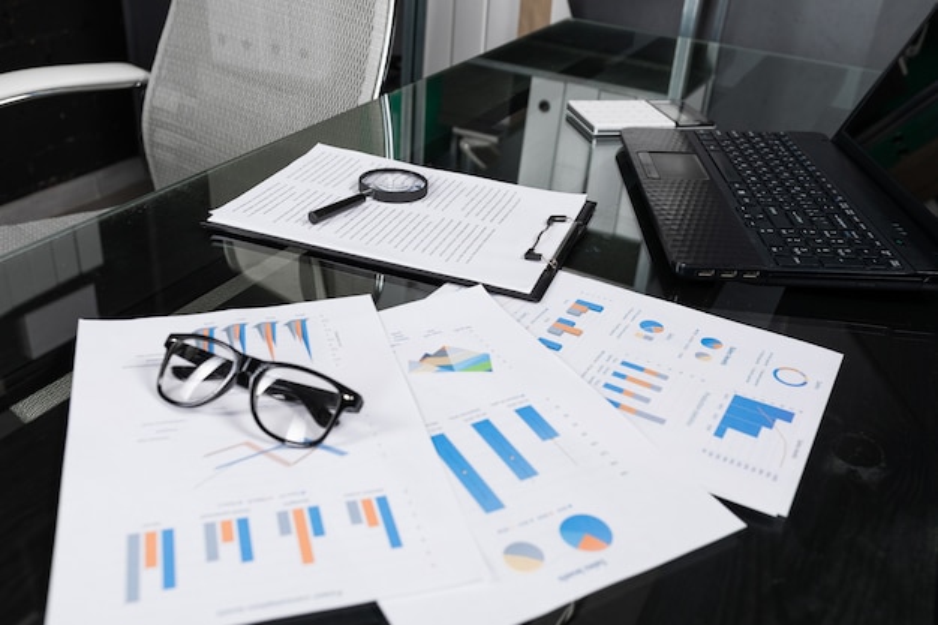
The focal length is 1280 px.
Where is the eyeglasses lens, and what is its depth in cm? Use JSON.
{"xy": [295, 405], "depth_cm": 83.3}
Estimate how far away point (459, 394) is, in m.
0.859
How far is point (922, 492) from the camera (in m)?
0.814
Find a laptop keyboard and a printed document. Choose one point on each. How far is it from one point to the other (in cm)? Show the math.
Laptop keyboard: at (794, 204), depth ≈ 111.3 cm
Printed document: at (694, 382), depth ≈ 89.0 cm
Difference in the image plane ≈ 19.0 cm
Depth difference = 111.3 − 89.0 = 22.3 cm
Straight-line distance = √(difference in the image plane² + depth difference²) = √(19.0² + 22.3²) = 29.3 cm
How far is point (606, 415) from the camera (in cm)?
84.7
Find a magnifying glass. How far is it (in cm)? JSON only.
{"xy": [378, 191], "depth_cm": 111.6}
